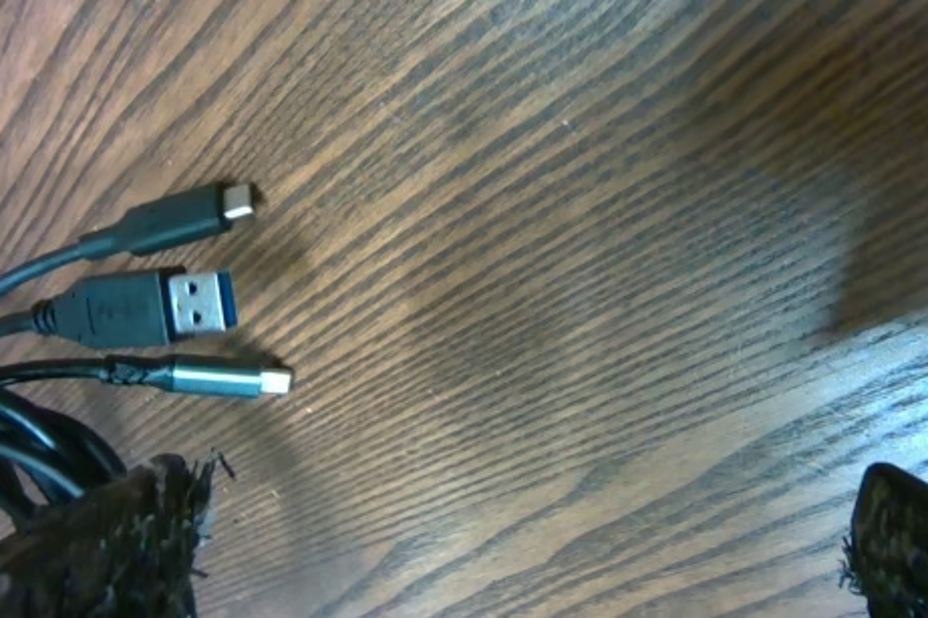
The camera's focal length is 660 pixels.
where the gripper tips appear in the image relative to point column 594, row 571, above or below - Above.
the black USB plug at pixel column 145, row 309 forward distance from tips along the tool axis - 6.9 centimeters.
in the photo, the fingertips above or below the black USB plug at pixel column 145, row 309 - Below.
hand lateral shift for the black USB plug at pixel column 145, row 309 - Left: 9.9 centimeters.
